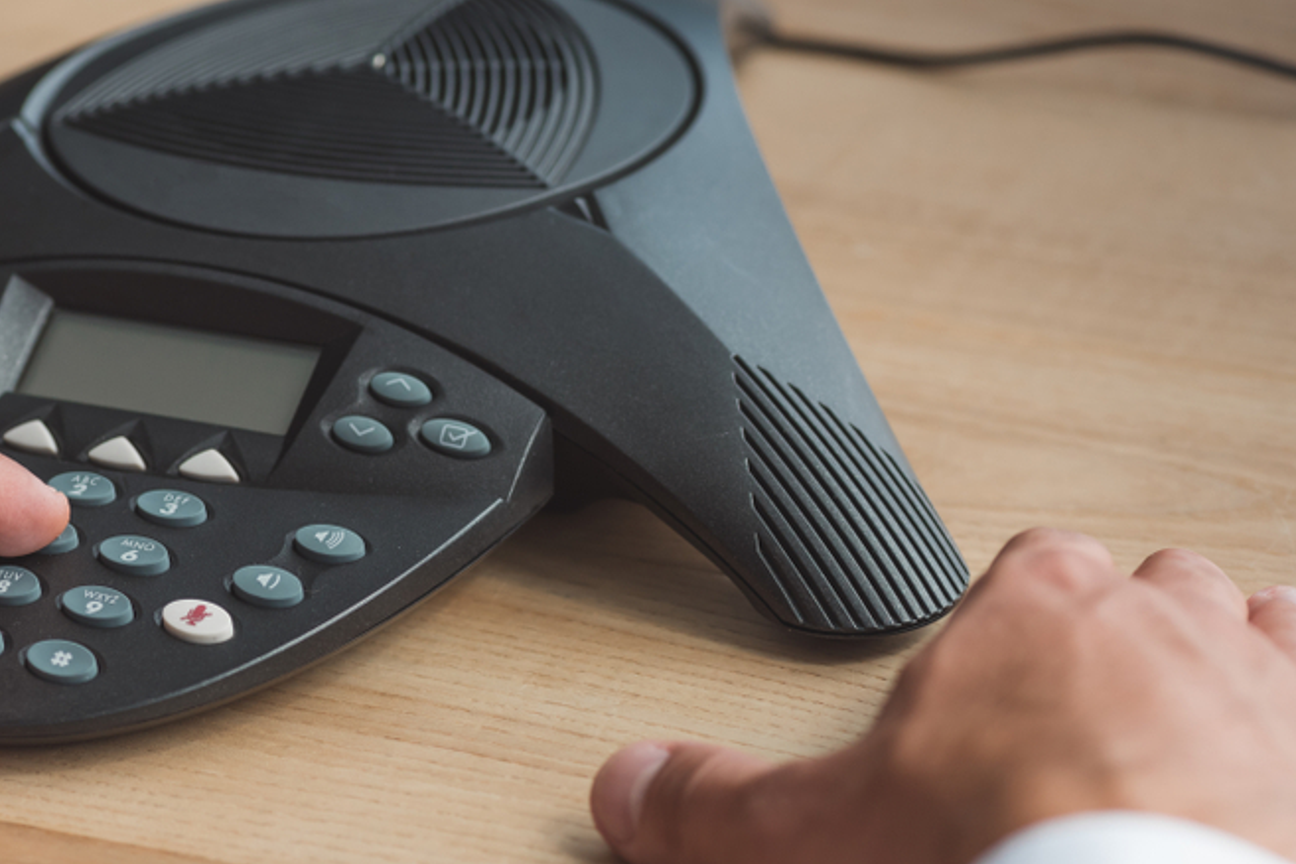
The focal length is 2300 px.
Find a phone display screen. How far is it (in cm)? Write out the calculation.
Position in the image: (170, 371)
Edges: (32, 356), (304, 387)
Size in the image = √((304 - 32)² + (387 - 356)²) = 274 px
Real size ≈ 6.4 cm
Distance = focal length · real size / size in the image = 2300 · 6.4 / 274 = 53.7 cm
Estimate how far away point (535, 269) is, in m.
0.53
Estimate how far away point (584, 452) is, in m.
0.51
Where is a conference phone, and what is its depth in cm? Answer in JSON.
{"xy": [324, 340], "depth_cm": 53.4}
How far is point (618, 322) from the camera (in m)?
0.52
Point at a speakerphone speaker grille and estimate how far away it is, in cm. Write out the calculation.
Position in the image: (367, 93)
Edges: (60, 113), (596, 85)
Size in the image = √((596 - 60)² + (113 - 85)²) = 537 px
Real size ≈ 13.9 cm
Distance = focal length · real size / size in the image = 2300 · 13.9 / 537 = 59.5 cm
